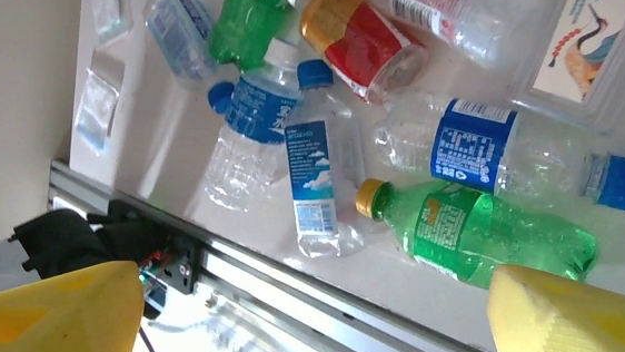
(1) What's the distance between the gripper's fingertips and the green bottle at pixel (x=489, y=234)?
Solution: That's about 20.8 centimeters.
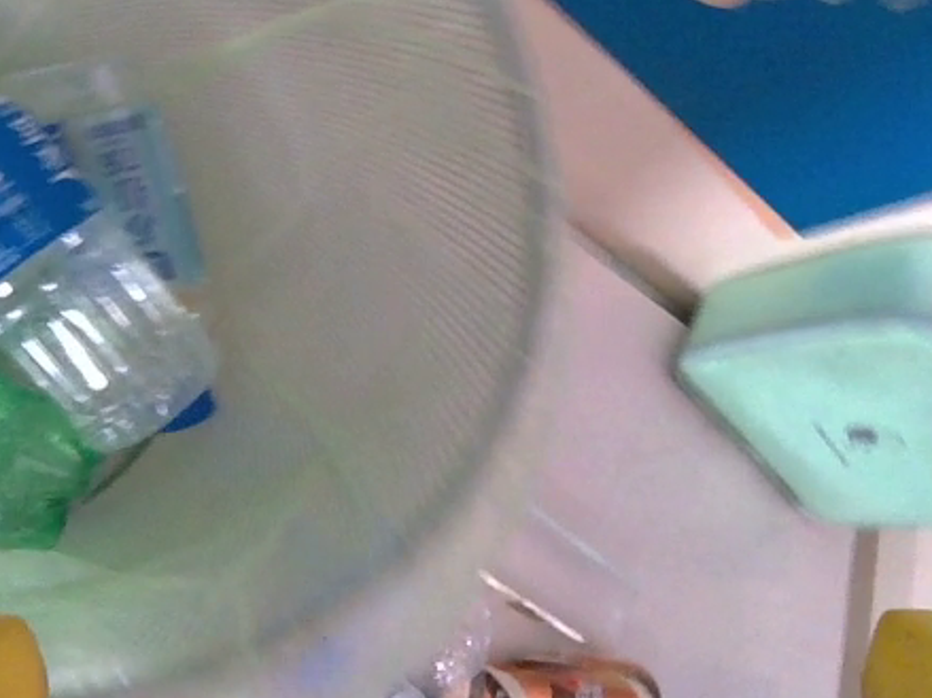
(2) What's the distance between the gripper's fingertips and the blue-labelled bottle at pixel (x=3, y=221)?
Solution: That's about 24.2 centimeters.
